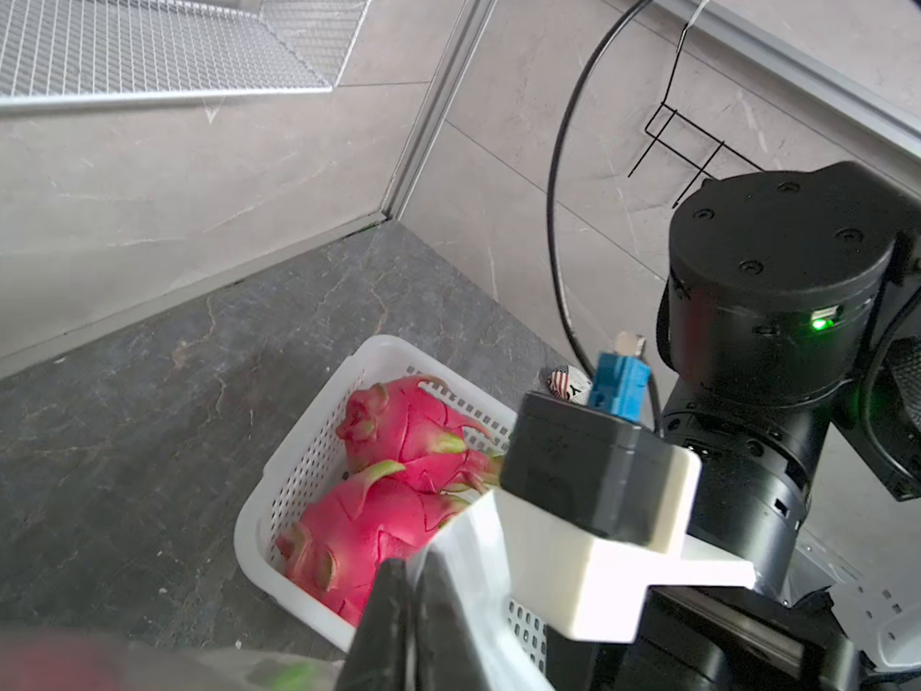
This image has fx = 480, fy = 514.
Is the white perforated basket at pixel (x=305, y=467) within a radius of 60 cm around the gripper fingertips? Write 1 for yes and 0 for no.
1
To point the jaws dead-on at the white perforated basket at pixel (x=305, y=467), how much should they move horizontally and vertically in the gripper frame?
left: 8.3 cm and down: 18.4 cm
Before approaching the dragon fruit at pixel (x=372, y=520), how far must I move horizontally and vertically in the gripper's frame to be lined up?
left: 2.8 cm and down: 19.6 cm
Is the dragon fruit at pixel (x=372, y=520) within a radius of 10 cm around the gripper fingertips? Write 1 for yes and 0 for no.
0
